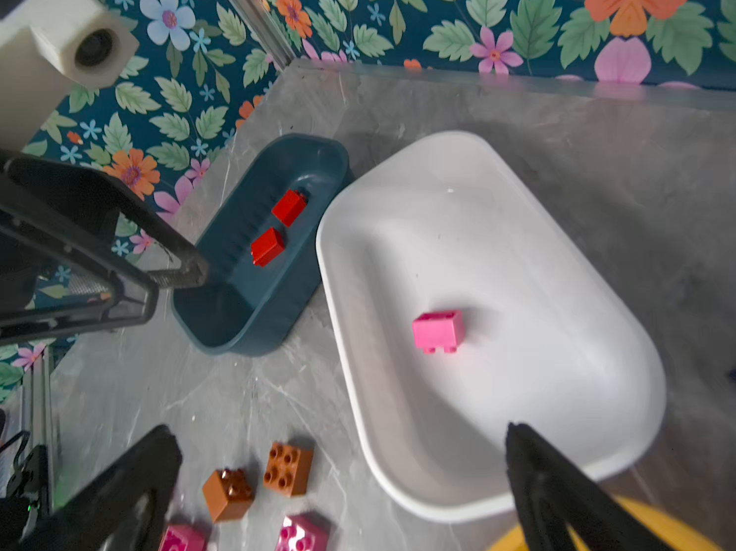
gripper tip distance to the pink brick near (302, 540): 209mm.
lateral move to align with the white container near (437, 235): Right 98mm.
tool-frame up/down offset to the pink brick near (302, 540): Down 196mm.
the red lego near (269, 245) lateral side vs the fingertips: Left.
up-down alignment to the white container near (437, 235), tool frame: Down 40mm.
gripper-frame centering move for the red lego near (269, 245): Left 82mm, down 91mm.
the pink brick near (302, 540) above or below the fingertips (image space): Below.
